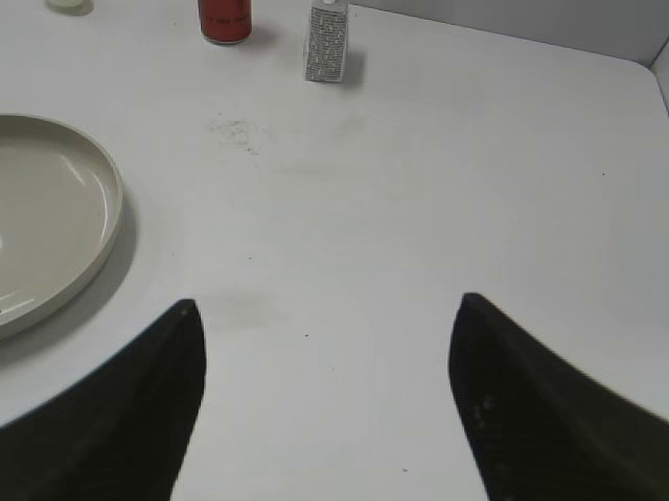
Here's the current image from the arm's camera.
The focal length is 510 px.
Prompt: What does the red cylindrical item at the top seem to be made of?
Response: It seems to be made of metal, like a drink can.

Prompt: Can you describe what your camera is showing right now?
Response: My two dark gripper fingers are above a white surface, with a round greyish dish on the left and a red cylindrical item and a speckled grey item near the top edge.

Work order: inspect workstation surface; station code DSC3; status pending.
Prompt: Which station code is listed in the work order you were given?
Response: Station code DSC3

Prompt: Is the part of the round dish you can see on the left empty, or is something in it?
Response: The visible part of the dish is empty.

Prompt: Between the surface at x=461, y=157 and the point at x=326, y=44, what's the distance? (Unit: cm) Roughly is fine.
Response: 18

